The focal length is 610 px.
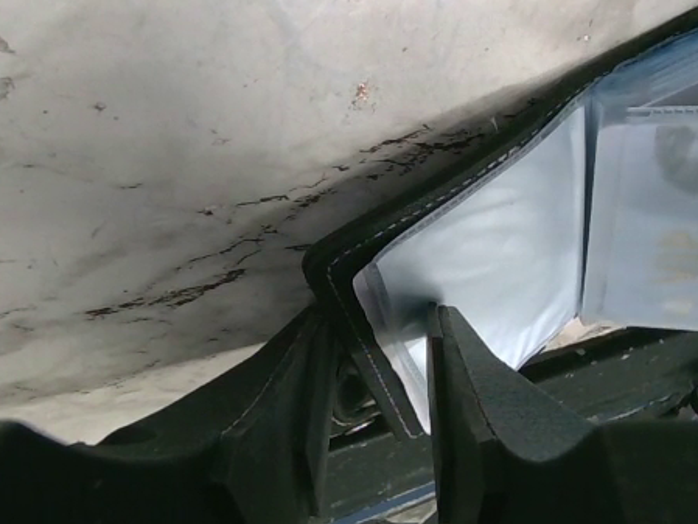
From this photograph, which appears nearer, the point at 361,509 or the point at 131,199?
the point at 131,199

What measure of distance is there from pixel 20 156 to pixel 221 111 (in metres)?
0.03

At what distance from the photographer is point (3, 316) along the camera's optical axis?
114 millimetres

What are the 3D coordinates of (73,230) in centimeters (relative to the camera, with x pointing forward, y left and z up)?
(10.7, 4.6, 0.5)

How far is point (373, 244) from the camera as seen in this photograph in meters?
0.12

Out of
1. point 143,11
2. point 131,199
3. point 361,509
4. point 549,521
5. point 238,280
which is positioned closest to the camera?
point 549,521

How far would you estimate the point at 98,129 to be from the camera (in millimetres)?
96

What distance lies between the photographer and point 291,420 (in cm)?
11.3

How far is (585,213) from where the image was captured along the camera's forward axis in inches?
6.05

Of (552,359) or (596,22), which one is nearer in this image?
(596,22)

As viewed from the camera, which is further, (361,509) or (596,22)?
(361,509)

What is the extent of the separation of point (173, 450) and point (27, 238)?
0.06 m

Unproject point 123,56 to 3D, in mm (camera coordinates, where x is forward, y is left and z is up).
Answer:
(89, 32, 29)

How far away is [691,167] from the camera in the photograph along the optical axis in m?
0.13

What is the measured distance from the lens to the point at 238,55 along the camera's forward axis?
9.5 centimetres

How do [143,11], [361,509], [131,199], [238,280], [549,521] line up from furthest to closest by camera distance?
[361,509], [238,280], [131,199], [143,11], [549,521]

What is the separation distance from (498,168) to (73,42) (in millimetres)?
80

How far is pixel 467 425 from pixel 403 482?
0.624ft

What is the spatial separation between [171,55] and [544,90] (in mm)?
78

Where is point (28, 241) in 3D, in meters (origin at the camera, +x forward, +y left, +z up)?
(0.105, 0.052, 0.003)

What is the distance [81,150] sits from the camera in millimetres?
97

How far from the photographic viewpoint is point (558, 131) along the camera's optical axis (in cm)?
12.7

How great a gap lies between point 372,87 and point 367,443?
147 mm
